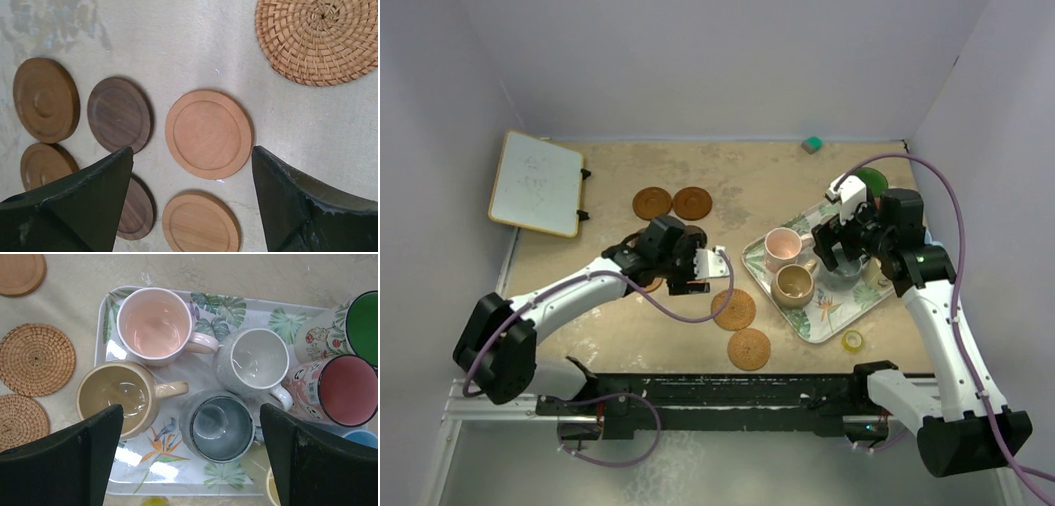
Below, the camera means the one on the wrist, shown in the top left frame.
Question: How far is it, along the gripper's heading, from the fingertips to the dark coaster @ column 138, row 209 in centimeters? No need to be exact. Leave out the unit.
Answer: 3

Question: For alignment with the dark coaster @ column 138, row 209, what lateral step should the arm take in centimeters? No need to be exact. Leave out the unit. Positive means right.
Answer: -7

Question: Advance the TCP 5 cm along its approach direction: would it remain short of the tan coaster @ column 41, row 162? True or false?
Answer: True

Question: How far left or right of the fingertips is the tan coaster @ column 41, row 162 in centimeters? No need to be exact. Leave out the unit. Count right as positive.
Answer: -22

